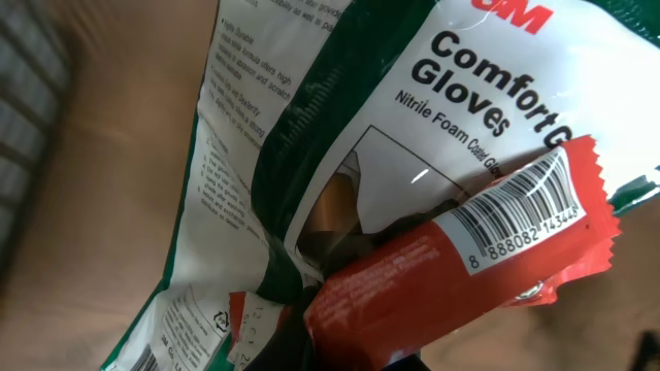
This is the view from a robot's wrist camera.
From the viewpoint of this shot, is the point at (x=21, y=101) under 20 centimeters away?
no

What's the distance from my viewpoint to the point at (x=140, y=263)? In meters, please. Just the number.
0.339

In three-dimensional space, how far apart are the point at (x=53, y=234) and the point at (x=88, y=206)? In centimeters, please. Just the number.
3.9

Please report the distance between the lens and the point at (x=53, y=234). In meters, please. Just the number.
0.323

